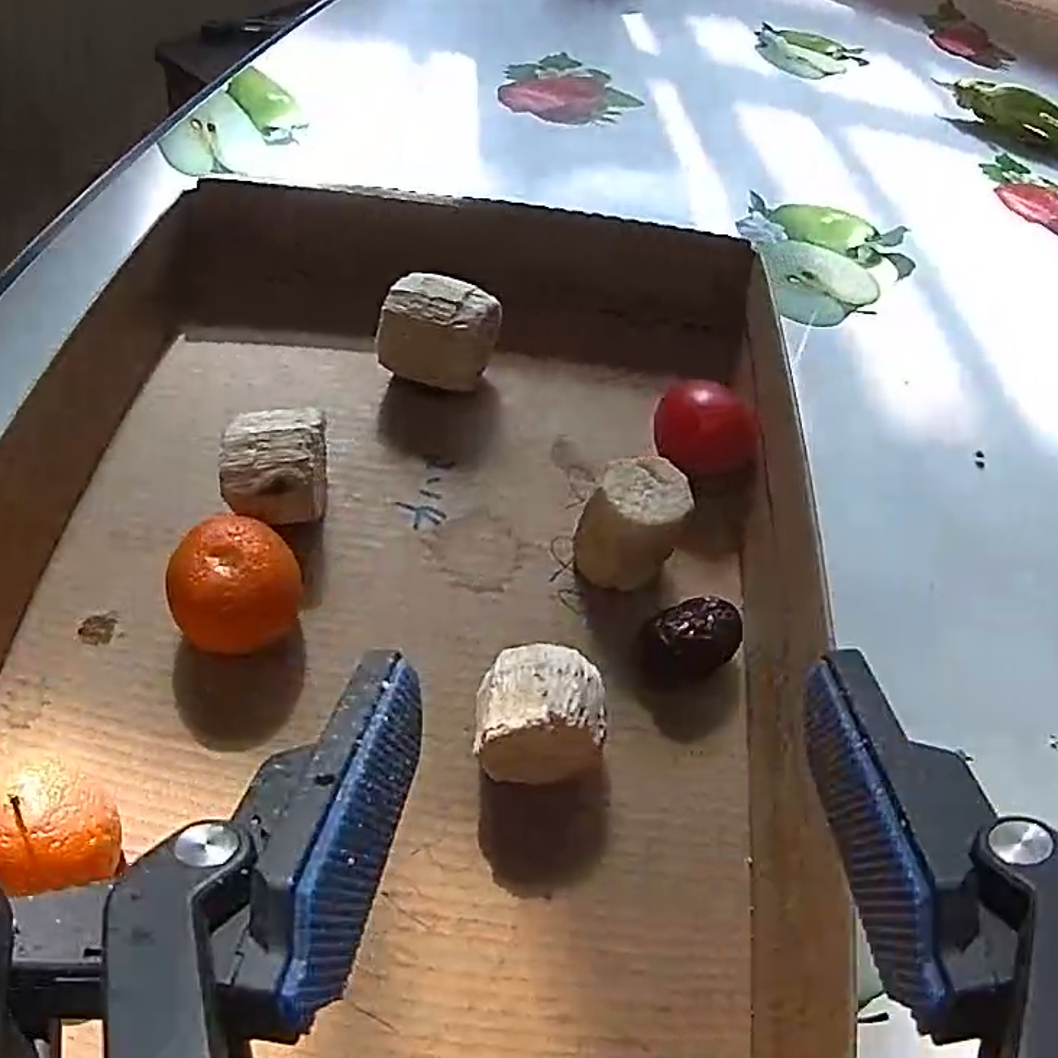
Prompt: If you had to point to where the orange at pixel [236, 586] is, would you point left or right of centre?
Response: left

Prompt: If you cut the photo in half but wanted to keep the red tomato at pixel [702, 423], which half would you keep, left or right?
Response: right

Prompt: Would the red tomato at pixel [702, 423] sit on the right once the photo is rotated through 180 degrees?
Response: no

